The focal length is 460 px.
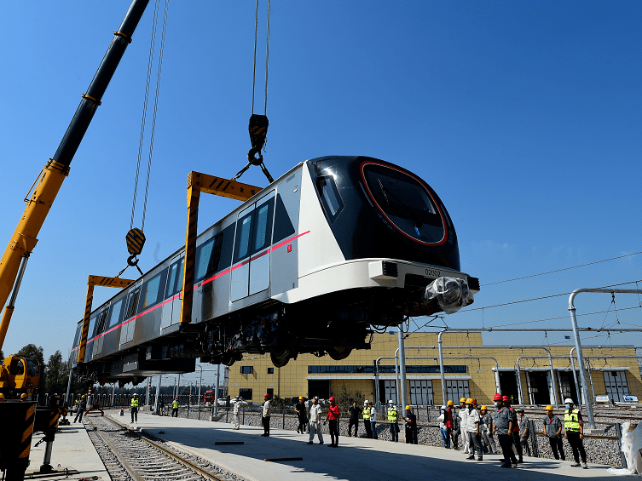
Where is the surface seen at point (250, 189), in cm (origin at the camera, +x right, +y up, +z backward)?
(-175, 126, -1139)

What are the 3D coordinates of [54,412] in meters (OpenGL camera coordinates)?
(-4.49, -2.90, -7.71)

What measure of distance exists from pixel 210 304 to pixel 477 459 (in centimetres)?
763

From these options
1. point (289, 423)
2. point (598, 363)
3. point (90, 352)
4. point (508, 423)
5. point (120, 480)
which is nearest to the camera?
point (120, 480)

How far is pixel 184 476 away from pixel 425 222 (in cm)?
687

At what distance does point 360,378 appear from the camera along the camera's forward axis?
50754 mm

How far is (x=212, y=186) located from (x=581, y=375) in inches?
468

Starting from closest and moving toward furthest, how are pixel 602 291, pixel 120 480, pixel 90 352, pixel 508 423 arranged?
1. pixel 120 480
2. pixel 508 423
3. pixel 602 291
4. pixel 90 352

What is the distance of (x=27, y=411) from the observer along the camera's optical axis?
19.9ft

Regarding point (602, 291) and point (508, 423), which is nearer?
point (508, 423)

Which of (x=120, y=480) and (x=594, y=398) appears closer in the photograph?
(x=120, y=480)

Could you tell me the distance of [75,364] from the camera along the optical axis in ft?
71.7

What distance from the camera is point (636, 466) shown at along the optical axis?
9541 millimetres

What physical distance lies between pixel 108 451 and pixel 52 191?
25.8 feet

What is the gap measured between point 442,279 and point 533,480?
16.1ft

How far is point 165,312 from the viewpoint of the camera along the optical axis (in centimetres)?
1119

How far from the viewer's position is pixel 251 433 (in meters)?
18.3

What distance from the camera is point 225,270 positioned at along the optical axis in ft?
29.1

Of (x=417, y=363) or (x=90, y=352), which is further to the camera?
(x=417, y=363)

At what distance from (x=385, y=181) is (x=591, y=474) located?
24.2ft

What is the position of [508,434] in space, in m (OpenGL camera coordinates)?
(4.23, -4.39, -10.60)

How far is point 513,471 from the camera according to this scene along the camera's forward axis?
385 inches

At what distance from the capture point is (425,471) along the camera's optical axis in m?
9.47
